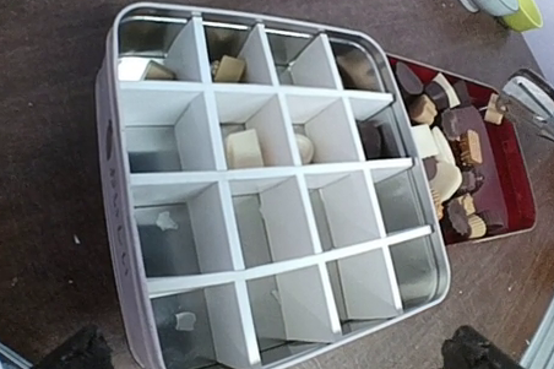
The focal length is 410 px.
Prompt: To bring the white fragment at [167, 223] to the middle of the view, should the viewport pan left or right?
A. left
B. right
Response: A

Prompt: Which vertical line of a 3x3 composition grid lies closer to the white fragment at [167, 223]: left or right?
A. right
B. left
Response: B

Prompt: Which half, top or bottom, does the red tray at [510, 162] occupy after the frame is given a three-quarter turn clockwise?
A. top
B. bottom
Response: A

